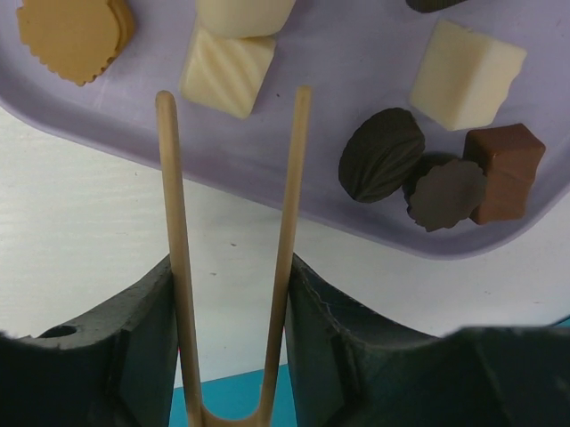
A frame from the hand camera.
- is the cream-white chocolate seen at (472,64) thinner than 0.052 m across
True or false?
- true
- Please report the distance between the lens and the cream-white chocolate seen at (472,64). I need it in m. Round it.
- 0.11 m
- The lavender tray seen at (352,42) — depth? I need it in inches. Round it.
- 5 in
